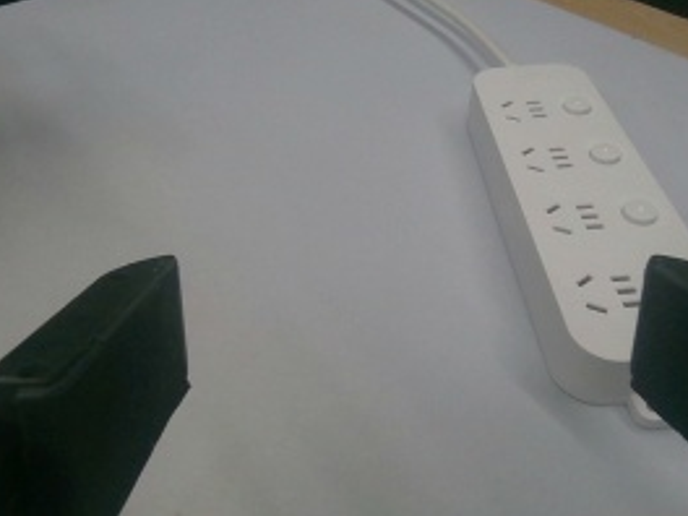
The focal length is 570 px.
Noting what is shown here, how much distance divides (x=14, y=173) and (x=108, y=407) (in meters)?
0.321

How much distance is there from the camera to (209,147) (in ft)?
1.127

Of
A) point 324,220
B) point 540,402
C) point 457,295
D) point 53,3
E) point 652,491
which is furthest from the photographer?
point 53,3

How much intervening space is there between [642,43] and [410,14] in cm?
17.4

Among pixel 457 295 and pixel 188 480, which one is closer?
pixel 188 480

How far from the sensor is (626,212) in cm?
24.4

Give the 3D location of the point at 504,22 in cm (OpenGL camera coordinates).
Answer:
(12.4, 18.3, -43.3)

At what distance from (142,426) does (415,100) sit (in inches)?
12.77

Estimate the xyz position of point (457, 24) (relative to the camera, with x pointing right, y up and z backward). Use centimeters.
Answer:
(8.8, 18.1, -43.4)

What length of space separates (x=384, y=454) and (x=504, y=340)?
73 millimetres

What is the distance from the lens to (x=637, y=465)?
0.204 metres

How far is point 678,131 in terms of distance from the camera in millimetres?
331

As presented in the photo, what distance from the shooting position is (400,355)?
24.0cm

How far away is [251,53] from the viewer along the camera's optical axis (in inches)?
16.47

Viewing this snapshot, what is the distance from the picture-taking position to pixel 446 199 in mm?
303

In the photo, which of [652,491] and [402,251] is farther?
[402,251]

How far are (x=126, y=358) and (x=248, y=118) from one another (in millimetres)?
309

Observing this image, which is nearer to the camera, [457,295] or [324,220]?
[457,295]

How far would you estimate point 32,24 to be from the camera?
1.529 ft

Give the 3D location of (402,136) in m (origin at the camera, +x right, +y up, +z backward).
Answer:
(0.036, 0.073, -0.341)

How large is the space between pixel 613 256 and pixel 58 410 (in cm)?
22.1

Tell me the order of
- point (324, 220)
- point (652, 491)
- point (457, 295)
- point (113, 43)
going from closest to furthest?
point (652, 491)
point (457, 295)
point (324, 220)
point (113, 43)

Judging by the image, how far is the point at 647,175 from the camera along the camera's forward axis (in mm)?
261
